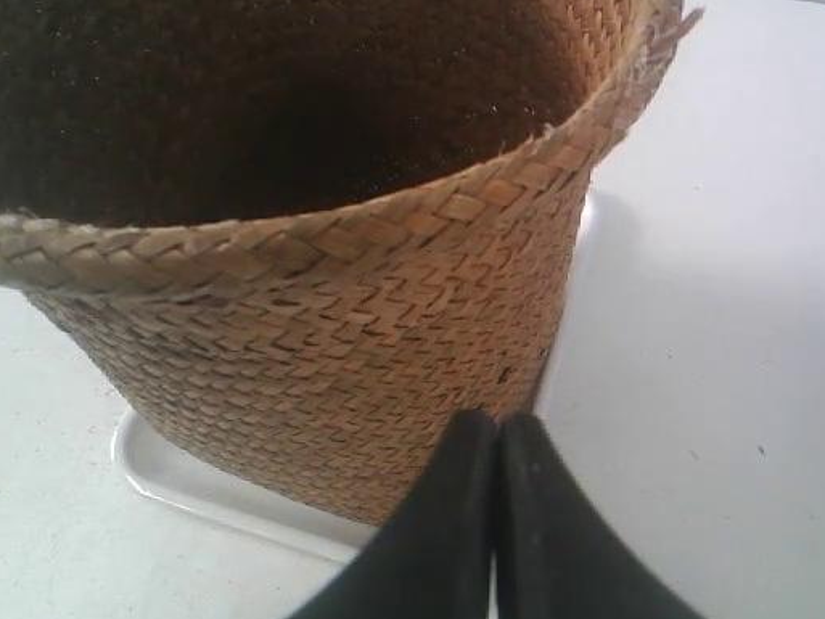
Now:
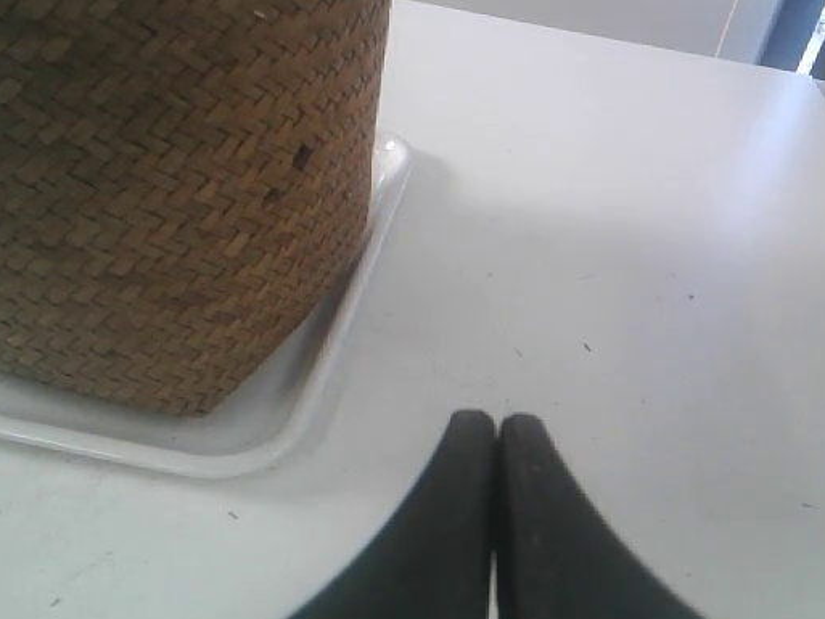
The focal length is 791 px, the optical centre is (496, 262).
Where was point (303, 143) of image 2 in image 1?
[505, 367]
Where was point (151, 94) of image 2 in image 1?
[389, 396]
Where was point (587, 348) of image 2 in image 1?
[761, 450]
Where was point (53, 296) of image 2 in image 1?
[318, 484]
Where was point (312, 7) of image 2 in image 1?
[515, 300]
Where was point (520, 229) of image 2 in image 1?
[703, 296]
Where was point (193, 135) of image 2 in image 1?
[420, 406]
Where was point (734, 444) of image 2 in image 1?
out of view
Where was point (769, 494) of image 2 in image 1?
out of view
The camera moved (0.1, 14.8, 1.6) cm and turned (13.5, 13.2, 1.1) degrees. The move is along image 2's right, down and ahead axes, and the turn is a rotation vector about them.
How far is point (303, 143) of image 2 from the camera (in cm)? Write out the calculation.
In image 1: (505, 367)
Lens distortion: small
Without the rotation = (505, 367) rotated by (-13.5, -13.2, -1.1) degrees = (318, 574)
Disparity in y = 574 − 143 = 431 px
Pixels from centre = 574 − 262 = 312 px
Depth = (focal length × move down − pixels from centre × move ahead) ÷ disparity = (791 × 14.8 − 312 × 1.6) ÷ 431 = (11706.8 − 499.2) ÷ 431 = 11207.6 ÷ 431 = 26.0 cm
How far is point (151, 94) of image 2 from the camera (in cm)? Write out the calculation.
In image 1: (389, 396)
Lens distortion: small
Without the rotation = (389, 396) rotated by (-13.5, -13.2, -1.1) degrees = (182, 620)
Disparity in y = 620 − 94 = 526 px
Pixels from centre = 620 − 262 = 358 px
Depth = (focal length × move down − pixels from centre × move ahead) ÷ disparity = (791 × 14.8 − 358 × 1.6) ÷ 526 = (11706.8 − 572.8) ÷ 526 = 11134 ÷ 526 = 21.2 cm
